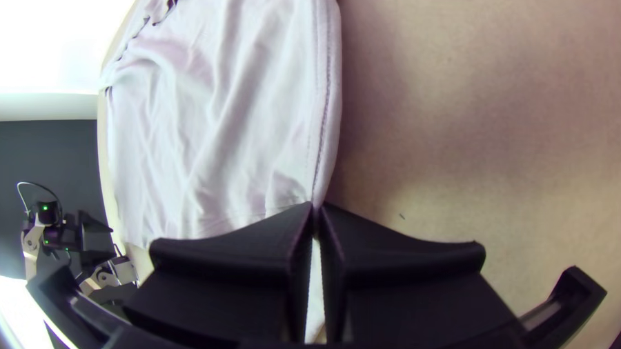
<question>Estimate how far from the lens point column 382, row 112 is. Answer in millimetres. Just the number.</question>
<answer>113</answer>
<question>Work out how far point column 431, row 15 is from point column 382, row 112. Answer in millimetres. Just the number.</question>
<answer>60</answer>
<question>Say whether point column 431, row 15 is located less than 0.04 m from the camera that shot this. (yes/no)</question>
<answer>No.</answer>
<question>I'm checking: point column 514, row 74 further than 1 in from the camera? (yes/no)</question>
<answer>Yes.</answer>
